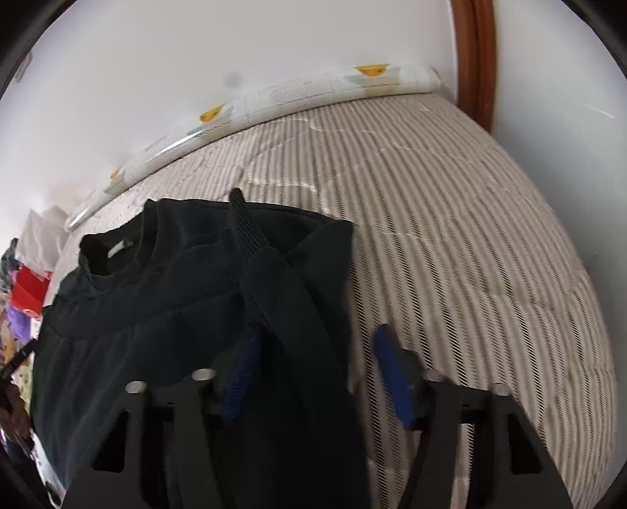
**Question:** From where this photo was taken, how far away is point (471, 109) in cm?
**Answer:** 29.3

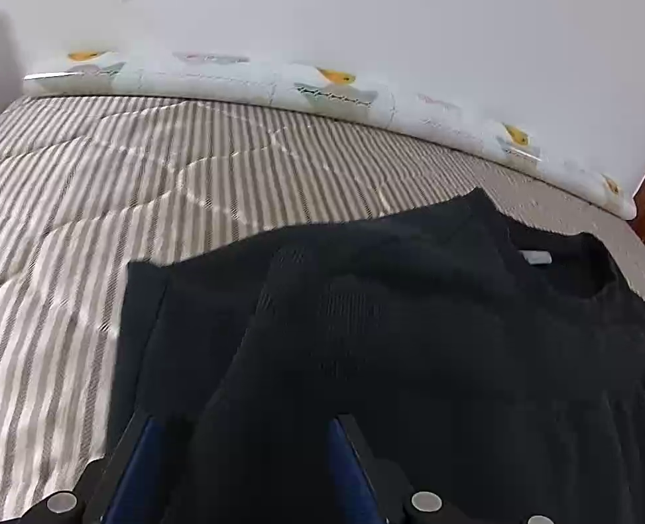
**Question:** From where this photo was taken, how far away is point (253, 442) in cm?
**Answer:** 13.2

